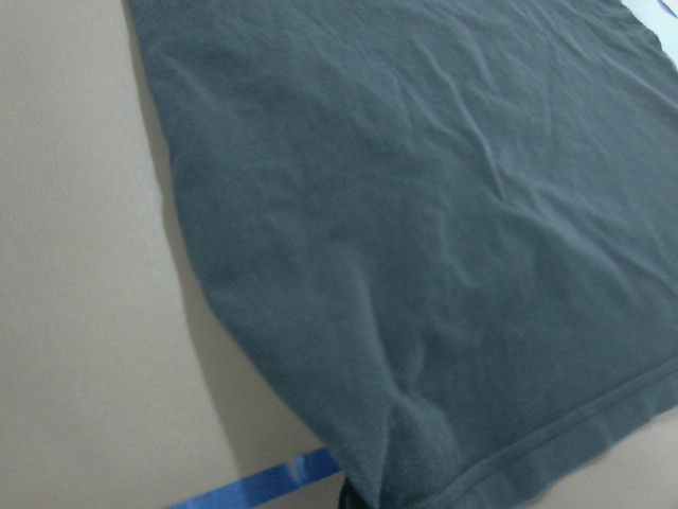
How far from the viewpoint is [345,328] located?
0.692 feet

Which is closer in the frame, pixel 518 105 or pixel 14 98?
pixel 14 98

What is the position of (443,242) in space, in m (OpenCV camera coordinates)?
(0.054, -0.008, 0.257)

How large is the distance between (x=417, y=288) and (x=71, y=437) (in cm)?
15.3

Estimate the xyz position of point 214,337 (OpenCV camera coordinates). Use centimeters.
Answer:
(-4.9, 3.1, 19.3)

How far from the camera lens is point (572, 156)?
350 millimetres

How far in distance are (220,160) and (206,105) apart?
0.035 metres

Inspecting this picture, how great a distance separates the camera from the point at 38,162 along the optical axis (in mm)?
205

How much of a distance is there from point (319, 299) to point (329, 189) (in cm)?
6.4

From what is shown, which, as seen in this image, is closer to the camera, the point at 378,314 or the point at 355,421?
the point at 355,421

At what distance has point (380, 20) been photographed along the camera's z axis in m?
0.352

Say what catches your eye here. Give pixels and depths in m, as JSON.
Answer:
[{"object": "cloth", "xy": [424, 212], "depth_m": 0.263}]

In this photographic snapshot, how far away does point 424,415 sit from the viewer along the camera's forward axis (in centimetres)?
20.5

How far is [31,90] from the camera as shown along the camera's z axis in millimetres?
222

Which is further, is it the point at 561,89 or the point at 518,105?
the point at 561,89

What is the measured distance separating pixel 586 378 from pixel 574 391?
13 millimetres

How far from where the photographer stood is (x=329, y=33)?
1.052ft

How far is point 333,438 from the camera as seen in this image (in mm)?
185
